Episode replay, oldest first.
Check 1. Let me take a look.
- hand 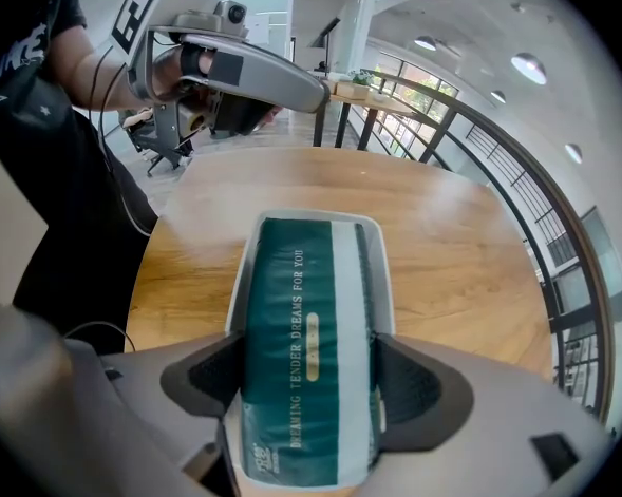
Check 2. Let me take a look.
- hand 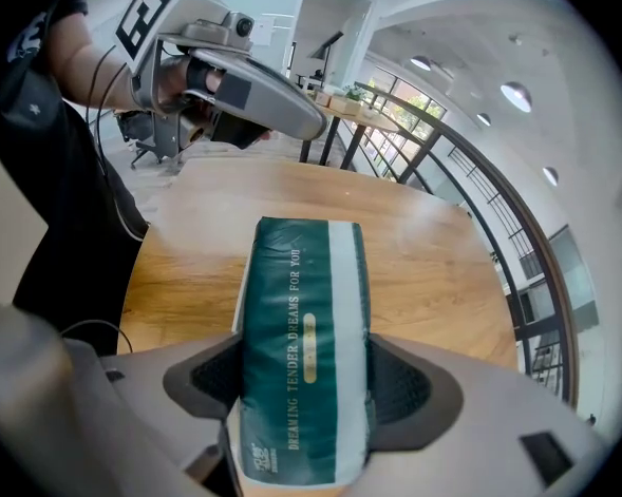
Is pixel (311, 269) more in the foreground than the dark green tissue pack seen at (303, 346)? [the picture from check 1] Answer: No.
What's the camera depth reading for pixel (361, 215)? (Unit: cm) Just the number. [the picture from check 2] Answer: 32.9
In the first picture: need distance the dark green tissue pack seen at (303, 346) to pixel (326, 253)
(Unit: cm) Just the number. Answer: 5.3
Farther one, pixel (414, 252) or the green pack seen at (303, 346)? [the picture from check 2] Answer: pixel (414, 252)
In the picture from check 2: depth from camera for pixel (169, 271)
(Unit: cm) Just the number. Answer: 18.3
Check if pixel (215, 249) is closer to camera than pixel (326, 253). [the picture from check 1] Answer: No.
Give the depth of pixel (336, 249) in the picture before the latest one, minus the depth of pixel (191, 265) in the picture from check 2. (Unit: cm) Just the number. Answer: -10.0
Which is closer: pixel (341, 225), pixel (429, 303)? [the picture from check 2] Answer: pixel (341, 225)
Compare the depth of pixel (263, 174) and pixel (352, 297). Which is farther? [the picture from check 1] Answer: pixel (263, 174)
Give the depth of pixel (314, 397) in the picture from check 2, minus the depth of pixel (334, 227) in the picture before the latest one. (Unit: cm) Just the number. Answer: -4.2
